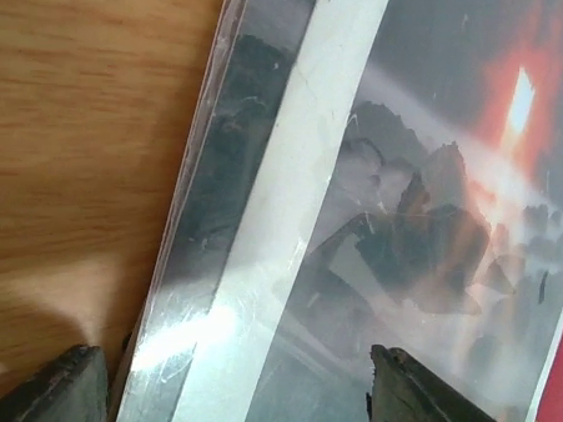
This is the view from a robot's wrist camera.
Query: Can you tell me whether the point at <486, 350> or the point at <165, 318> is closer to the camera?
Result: point at <165, 318>
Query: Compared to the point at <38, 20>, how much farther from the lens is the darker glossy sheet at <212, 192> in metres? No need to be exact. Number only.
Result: 0.03
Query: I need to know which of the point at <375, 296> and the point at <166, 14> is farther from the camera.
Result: point at <375, 296>
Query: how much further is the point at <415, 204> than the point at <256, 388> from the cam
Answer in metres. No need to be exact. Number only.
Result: 0.04
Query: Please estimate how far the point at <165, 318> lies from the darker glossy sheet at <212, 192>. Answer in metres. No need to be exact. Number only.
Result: 0.03
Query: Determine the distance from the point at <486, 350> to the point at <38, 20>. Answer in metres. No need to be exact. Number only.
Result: 0.24
